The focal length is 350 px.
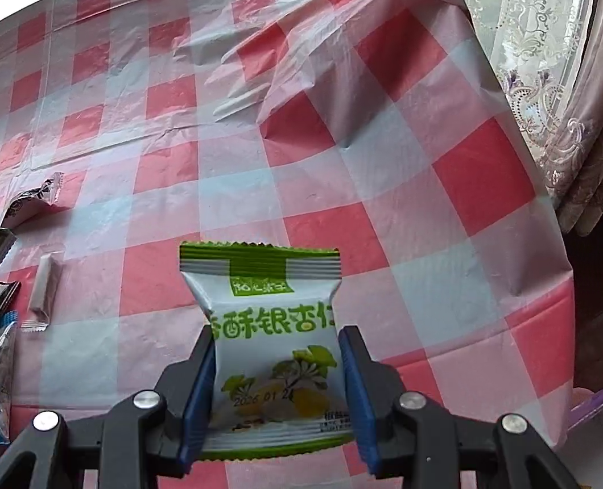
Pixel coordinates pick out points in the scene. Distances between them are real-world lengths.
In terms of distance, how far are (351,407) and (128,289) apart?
164 mm

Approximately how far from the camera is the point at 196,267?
0.113m

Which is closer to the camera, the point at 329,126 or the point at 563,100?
the point at 329,126

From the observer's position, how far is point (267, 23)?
12.22 inches

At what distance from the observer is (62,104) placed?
33.3 cm

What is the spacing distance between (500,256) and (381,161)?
0.106 m

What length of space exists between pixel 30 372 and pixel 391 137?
0.954ft

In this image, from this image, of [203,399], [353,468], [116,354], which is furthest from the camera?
[116,354]

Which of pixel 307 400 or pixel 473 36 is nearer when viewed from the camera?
pixel 307 400

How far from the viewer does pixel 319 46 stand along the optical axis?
0.250 meters

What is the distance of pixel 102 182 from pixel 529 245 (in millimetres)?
326

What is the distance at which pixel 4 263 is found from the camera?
21.1 centimetres

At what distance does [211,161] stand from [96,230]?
10.8cm

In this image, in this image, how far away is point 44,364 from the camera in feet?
0.536

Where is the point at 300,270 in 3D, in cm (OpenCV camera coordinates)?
(0.0, 0.9, 12.2)

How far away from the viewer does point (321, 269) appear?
12.5cm

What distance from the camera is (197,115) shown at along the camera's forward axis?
1.025 feet

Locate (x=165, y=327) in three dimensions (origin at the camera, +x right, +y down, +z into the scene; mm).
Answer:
(-77, 48, 184)

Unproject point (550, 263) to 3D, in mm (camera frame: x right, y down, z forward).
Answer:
(151, 11, 172)

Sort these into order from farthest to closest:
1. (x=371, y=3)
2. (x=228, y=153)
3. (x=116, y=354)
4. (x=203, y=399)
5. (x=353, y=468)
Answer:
(x=228, y=153)
(x=371, y=3)
(x=116, y=354)
(x=353, y=468)
(x=203, y=399)

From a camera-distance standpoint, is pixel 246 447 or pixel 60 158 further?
pixel 60 158

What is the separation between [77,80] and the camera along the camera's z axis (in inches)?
13.45

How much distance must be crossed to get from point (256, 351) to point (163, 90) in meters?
0.336
